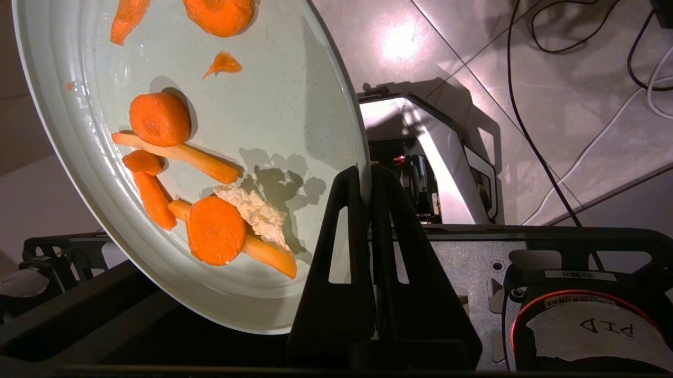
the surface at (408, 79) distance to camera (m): 0.943
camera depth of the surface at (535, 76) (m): 0.844
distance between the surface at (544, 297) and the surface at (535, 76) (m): 0.767
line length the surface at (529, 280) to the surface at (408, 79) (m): 0.775
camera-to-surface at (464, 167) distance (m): 0.788
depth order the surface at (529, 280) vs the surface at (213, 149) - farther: surface at (529, 280)
